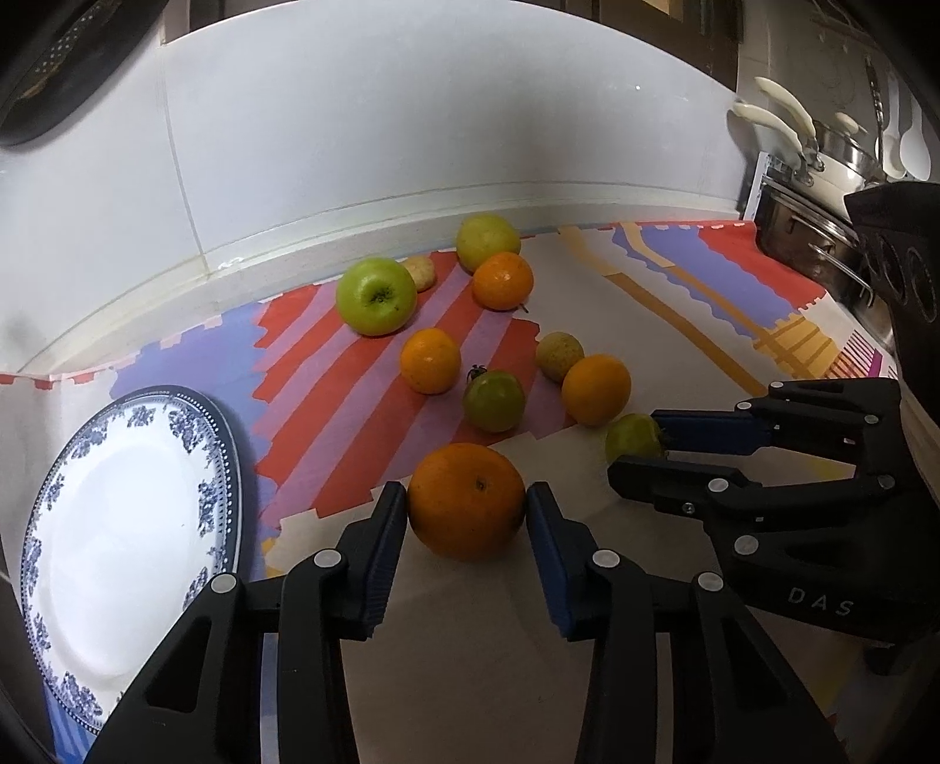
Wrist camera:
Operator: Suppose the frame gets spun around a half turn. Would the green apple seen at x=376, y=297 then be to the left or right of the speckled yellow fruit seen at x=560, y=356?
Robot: right
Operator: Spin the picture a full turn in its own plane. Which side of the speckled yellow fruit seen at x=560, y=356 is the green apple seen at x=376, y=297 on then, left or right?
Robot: left
